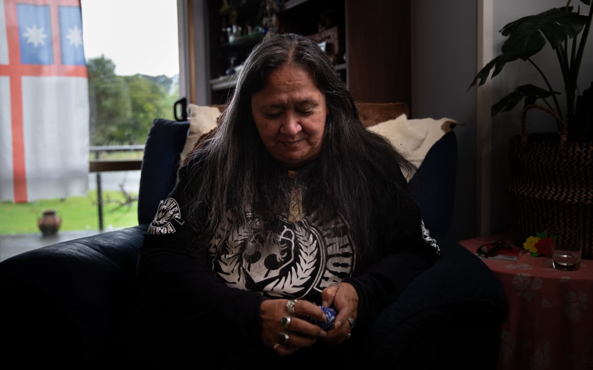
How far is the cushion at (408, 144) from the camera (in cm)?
153.8
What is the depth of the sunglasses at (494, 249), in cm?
152.5
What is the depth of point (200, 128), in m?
1.646
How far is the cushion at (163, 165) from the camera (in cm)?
167.2
